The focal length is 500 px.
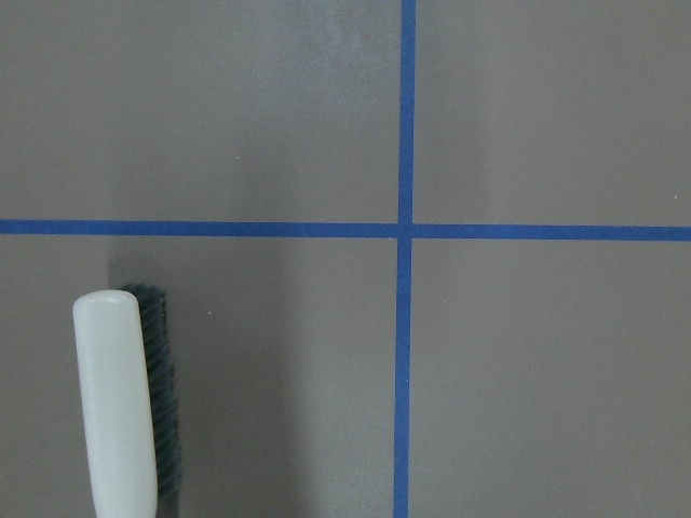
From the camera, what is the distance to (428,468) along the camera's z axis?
1.113ft

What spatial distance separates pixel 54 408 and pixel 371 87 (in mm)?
308

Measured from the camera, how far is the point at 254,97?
33.9cm

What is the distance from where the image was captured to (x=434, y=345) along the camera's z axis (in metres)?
0.34

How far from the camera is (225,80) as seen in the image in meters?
0.34

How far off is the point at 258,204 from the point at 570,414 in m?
0.26

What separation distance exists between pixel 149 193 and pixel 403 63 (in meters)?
0.19

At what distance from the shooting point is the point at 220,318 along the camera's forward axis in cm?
34.0

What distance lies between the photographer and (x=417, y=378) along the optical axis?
33.9cm

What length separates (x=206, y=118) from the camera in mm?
339

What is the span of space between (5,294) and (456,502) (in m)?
0.34

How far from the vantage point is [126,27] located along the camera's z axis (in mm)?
338

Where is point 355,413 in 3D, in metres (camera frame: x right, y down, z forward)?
(0.006, 0.107, 0.340)

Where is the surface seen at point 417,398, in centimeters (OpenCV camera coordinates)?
(4.8, 9.6, 33.9)

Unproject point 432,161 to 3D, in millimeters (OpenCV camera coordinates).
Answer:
(58, -65, 339)

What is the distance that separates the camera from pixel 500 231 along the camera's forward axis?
13.33 inches

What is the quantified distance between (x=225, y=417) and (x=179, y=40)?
0.847ft

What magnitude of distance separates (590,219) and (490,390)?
13.4 cm
